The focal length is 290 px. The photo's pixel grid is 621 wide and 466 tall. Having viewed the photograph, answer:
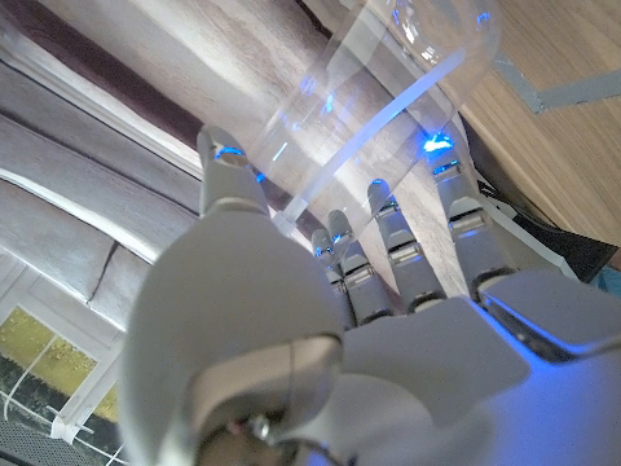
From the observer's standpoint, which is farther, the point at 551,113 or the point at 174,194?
the point at 174,194

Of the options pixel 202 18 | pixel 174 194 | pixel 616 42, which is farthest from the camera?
pixel 174 194

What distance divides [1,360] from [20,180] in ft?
1.001

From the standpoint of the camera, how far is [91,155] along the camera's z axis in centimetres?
36.9

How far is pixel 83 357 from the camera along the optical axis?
20.16 inches

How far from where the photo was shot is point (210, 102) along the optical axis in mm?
345

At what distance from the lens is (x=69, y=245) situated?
1.527 ft

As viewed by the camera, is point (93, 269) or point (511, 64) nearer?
point (511, 64)

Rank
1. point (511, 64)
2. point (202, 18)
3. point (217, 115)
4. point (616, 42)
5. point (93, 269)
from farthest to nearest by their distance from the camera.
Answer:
1. point (93, 269)
2. point (217, 115)
3. point (202, 18)
4. point (511, 64)
5. point (616, 42)

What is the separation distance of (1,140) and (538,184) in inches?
25.39

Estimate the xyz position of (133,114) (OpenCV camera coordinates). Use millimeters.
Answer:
(-202, -124, 346)

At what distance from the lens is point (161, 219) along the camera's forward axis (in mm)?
429

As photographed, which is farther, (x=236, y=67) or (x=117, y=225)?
(x=117, y=225)

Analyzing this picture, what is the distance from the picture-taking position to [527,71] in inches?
8.76

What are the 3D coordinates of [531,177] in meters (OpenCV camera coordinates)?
(0.281, -0.064, 0.354)

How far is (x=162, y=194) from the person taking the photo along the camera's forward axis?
0.405 m

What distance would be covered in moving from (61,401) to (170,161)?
1.457 ft

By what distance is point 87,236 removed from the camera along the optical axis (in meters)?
0.457

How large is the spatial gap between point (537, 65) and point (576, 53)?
32 millimetres

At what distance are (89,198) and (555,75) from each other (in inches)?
20.74

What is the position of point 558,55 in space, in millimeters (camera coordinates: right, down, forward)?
(169, -111, 191)

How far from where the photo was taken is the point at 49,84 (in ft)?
1.075

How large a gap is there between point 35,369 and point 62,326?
7.4 centimetres
